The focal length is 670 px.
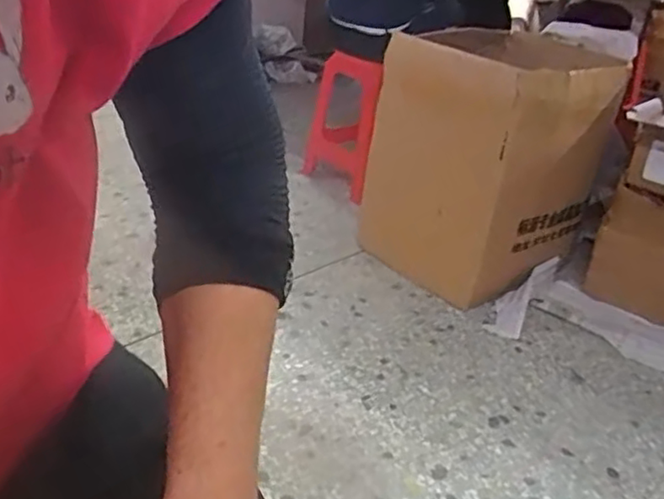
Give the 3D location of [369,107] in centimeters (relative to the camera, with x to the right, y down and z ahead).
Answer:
(10.9, -41.2, 193.6)

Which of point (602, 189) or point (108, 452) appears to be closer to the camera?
point (108, 452)

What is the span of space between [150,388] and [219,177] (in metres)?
0.167

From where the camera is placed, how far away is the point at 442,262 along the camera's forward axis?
68.12 inches

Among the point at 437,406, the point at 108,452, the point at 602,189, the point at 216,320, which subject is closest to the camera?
the point at 216,320

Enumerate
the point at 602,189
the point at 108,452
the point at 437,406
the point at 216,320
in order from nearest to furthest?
the point at 216,320, the point at 108,452, the point at 437,406, the point at 602,189

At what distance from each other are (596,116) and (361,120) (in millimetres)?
667

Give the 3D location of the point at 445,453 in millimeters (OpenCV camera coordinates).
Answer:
(208, 373, 1222)

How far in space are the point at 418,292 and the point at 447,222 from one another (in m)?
0.200

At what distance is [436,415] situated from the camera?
132.6 cm

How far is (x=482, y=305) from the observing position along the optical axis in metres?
1.698

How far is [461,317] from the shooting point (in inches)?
65.69

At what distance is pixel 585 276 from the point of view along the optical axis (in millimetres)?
1828

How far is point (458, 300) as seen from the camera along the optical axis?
5.570 ft

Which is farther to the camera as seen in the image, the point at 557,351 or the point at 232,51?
the point at 557,351

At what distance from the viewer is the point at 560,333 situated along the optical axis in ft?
5.329

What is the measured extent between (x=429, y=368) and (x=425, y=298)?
294 mm

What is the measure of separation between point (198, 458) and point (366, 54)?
6.004 ft

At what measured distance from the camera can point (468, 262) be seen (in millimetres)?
1654

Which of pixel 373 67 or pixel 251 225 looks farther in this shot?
pixel 373 67

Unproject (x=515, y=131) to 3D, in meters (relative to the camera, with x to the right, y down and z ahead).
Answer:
(0.408, -0.261, 1.485)

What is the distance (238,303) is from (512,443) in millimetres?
1101

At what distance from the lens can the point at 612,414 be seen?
138.2cm
